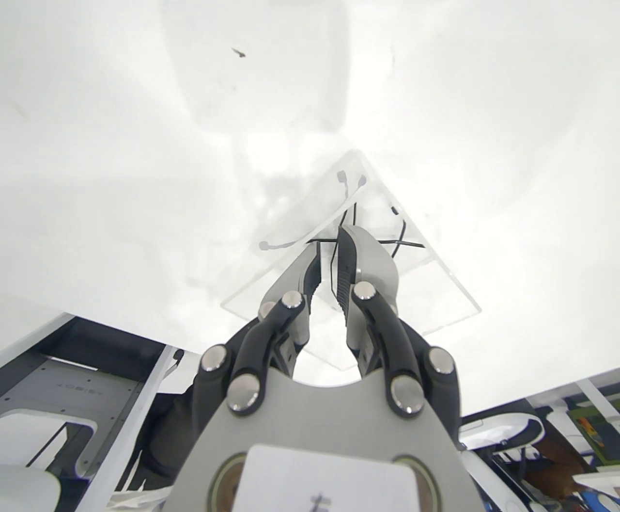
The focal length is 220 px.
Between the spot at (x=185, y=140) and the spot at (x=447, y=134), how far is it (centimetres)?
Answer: About 12.5 cm.
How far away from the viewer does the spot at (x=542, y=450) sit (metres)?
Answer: About 1.695 m.
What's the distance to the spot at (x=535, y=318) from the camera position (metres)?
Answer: About 0.184 m.
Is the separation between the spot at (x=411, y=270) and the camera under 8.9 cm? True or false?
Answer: False.
